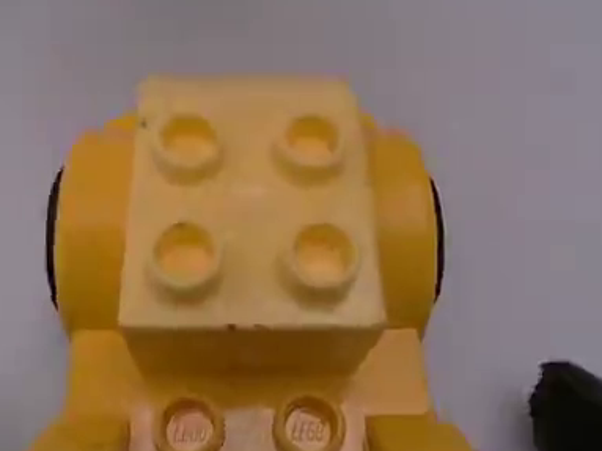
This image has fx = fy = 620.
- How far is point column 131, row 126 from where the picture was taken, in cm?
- Approx. 9 centimeters.
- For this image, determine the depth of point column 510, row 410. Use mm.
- Approx. 113 millimeters.
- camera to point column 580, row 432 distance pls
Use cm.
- Approx. 9 centimeters.
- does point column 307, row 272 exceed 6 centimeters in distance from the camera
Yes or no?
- Yes.
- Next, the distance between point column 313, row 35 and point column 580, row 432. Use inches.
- Approx. 4 inches.
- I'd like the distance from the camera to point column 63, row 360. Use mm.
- Approx. 108 millimeters.
